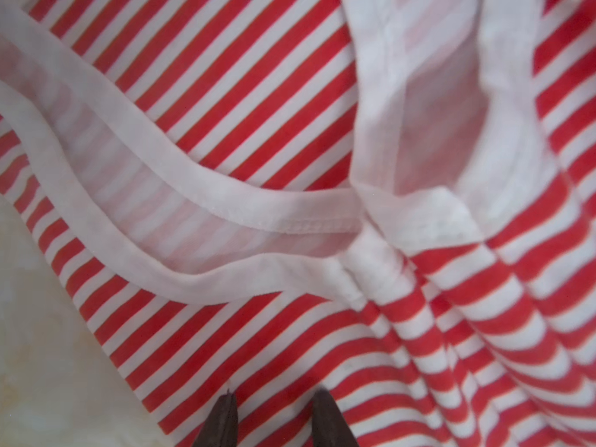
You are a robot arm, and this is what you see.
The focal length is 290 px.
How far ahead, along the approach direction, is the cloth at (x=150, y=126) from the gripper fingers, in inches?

1.4 inches.

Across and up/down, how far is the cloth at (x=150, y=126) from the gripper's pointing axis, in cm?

Left 3.6 centimeters, up 7.9 centimeters.

